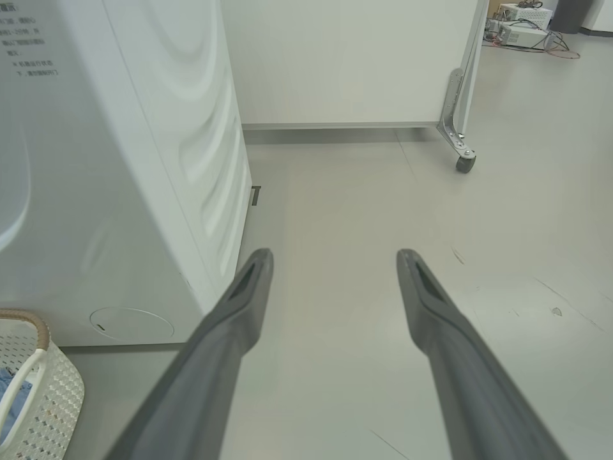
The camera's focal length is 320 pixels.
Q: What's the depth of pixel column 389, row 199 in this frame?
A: 846 millimeters
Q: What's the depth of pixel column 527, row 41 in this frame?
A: 2323 millimeters
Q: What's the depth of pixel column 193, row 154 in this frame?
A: 440 millimeters
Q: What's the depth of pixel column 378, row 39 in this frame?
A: 851 millimeters
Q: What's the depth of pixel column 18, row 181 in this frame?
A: 300 millimeters
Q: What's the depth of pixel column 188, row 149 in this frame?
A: 421 millimeters
